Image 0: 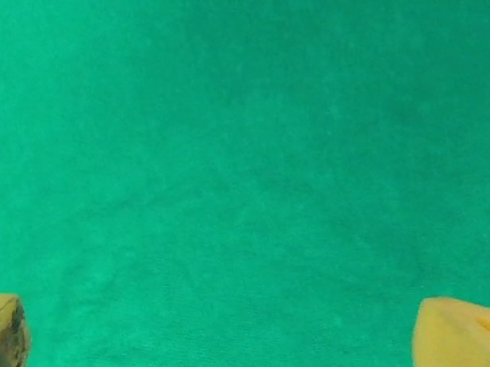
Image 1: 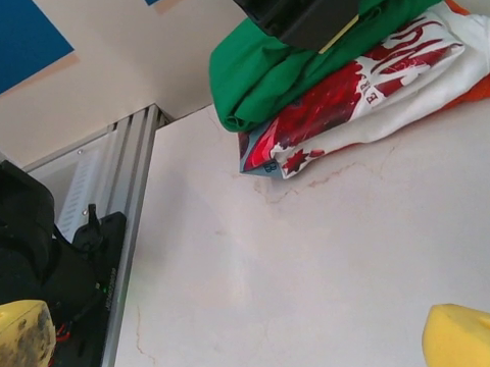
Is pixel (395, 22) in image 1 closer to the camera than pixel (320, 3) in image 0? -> No
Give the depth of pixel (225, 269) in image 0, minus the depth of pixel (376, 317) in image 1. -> -63 mm
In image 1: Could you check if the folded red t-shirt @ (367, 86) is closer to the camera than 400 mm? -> Yes
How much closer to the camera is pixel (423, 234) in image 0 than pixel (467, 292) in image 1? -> 74 mm
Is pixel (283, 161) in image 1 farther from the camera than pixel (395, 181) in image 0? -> Yes
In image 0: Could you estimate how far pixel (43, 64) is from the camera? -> 219 mm
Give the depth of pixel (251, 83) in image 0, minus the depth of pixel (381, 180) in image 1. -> -138 mm
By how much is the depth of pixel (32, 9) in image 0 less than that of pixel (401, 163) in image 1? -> 105 mm
